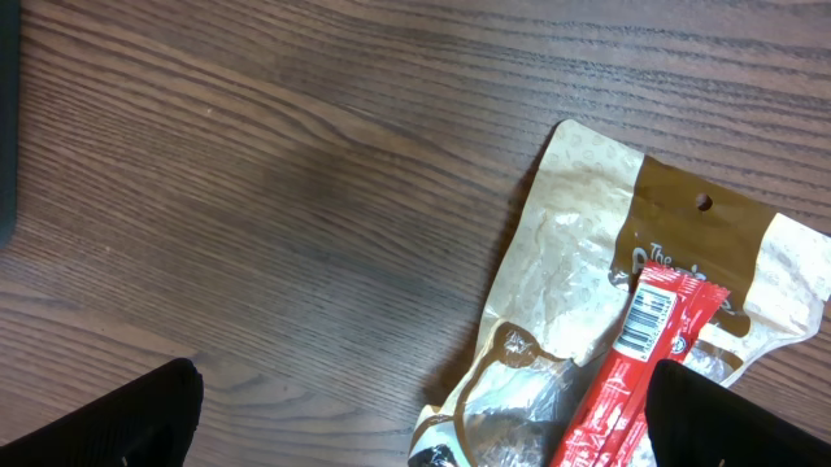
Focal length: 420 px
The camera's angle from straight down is 16 deg.
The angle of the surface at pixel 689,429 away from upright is 12 deg.
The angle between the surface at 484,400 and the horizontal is 4 deg.
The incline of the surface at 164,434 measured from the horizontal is 88 deg.
